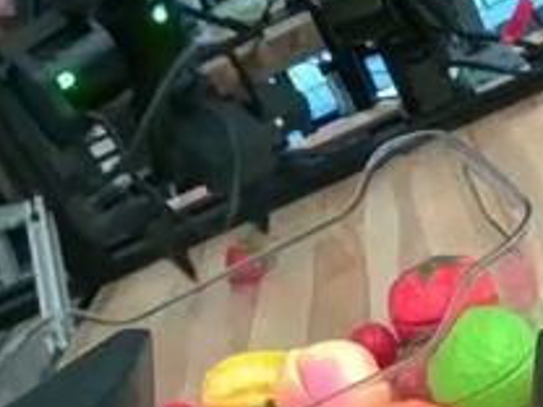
Between point (526, 150) and point (63, 403), the one that lies farther from the camera is point (526, 150).
Seen from the camera, point (392, 71) lies at a depth of 75 centimetres.
Given point (429, 382) and point (398, 254), the farther one from the lens is point (398, 254).
The range from the camera to point (411, 147) is 76 centimetres.
